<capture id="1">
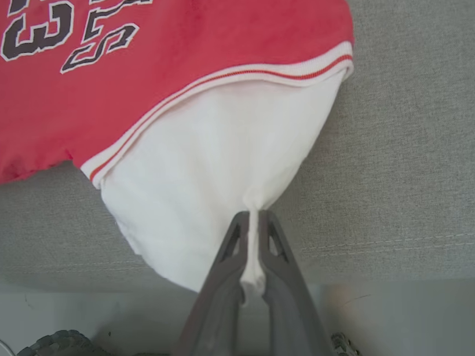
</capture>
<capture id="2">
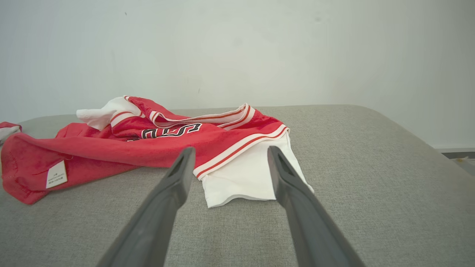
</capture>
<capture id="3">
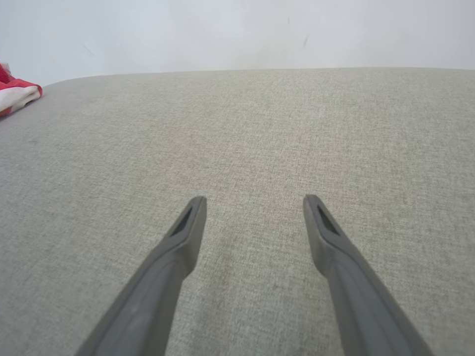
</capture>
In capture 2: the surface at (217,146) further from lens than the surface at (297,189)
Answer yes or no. yes
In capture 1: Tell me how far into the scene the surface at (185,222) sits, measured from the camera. approx. 14.1 cm
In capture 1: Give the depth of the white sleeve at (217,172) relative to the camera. approx. 14.0 cm
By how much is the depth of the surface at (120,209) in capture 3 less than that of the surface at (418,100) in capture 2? 47.2 cm
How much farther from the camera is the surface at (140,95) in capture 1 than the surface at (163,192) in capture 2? 11.6 cm
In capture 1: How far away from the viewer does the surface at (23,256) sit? approx. 24.9 cm
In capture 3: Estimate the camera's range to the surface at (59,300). approx. 13.3 cm
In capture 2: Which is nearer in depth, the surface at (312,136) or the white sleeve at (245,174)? the white sleeve at (245,174)
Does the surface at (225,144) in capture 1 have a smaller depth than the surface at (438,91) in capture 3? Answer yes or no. yes
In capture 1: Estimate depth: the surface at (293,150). approx. 13.2 cm
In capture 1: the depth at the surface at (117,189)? approx. 16.1 cm
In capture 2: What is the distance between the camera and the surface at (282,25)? approx. 54.0 cm
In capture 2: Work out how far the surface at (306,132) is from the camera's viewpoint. approx. 34.2 cm
